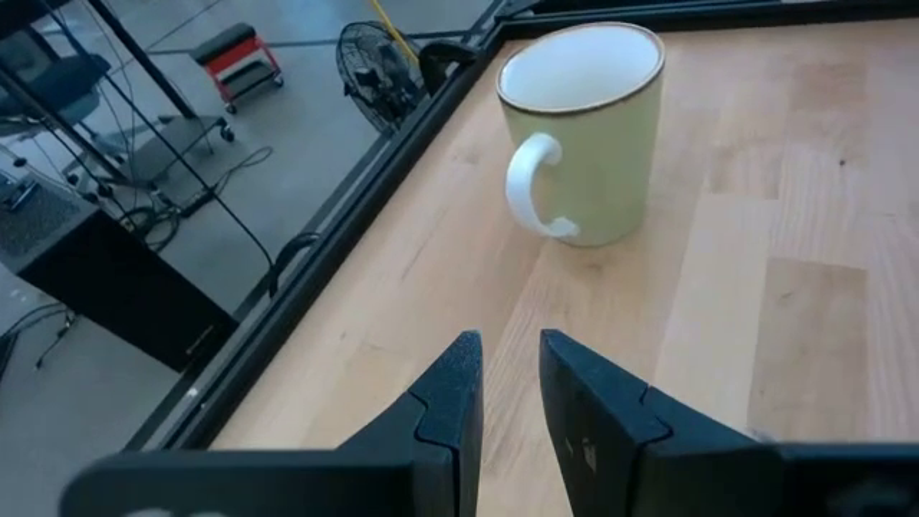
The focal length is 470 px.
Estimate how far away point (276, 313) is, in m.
0.347
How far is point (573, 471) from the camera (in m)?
0.083
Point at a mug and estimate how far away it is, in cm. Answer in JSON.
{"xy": [582, 79], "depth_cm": 25.9}
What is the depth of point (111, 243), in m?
1.273
